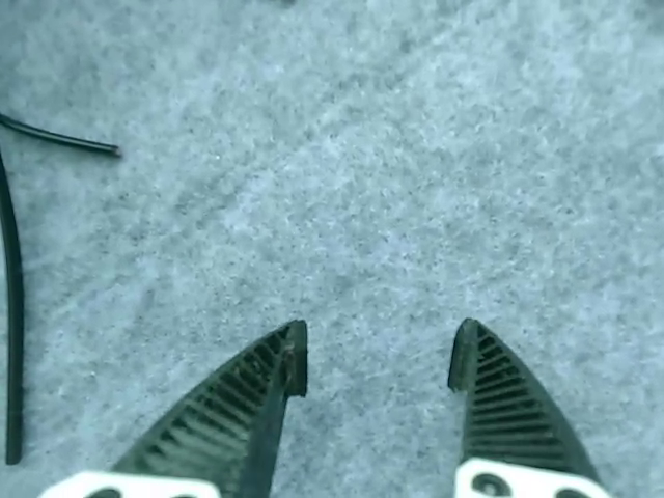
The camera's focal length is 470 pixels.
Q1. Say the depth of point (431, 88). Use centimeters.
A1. approximately 13.8 centimeters

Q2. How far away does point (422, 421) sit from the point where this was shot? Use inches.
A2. approximately 5.2 inches

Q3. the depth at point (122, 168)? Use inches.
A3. approximately 5.8 inches

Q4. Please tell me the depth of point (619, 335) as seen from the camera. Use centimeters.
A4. approximately 12.8 centimeters

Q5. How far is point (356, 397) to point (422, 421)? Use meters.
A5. approximately 0.020 meters

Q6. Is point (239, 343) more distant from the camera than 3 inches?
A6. yes

